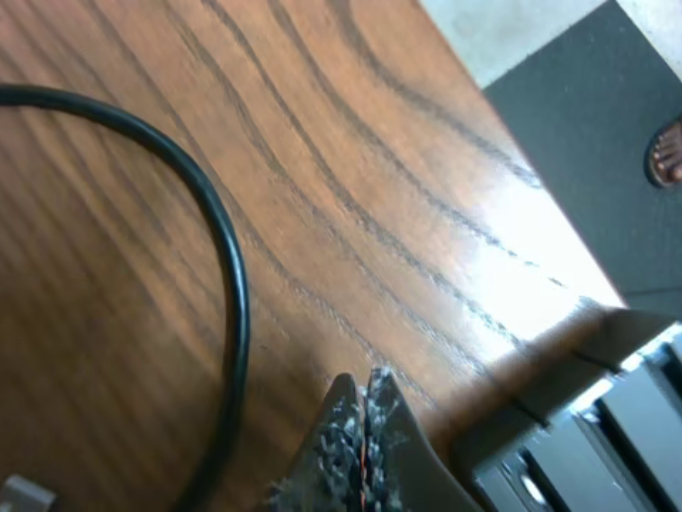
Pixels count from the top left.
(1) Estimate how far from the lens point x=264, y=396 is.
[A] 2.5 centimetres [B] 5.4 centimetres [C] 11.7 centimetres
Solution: C
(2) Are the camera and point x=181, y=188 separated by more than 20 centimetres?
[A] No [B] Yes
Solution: A
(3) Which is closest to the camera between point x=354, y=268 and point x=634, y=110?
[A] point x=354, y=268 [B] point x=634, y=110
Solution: A
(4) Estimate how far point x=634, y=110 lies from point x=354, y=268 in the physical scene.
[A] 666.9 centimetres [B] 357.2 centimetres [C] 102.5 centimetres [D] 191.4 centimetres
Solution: C
